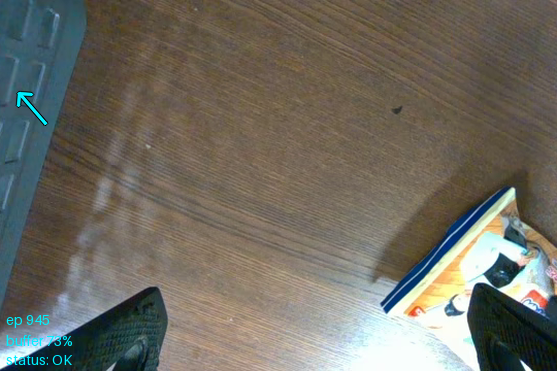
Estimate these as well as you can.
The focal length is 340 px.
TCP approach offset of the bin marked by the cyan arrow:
4.8 inches
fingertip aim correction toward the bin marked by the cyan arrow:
left by 6.7 inches; up by 1.4 inches
